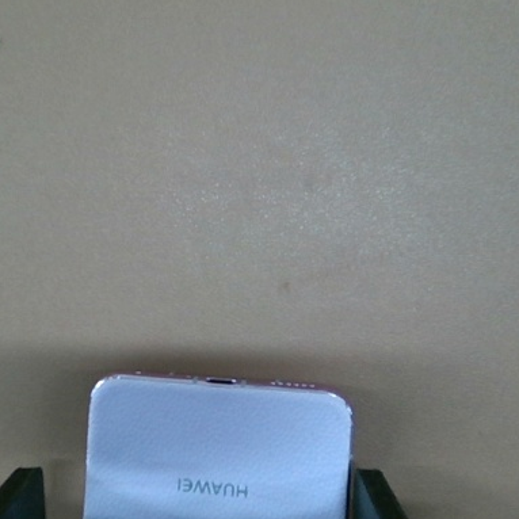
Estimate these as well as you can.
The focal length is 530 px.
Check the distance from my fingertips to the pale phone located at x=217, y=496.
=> Approximately 2.0 centimetres.
